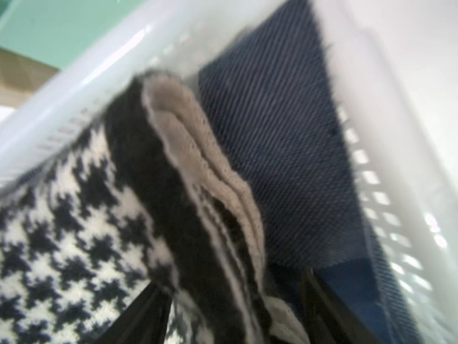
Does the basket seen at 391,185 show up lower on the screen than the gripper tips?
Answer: no
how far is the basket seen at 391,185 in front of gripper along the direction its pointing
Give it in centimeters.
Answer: 0.8 centimeters
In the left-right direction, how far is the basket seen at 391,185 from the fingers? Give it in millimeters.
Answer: right by 65 millimeters
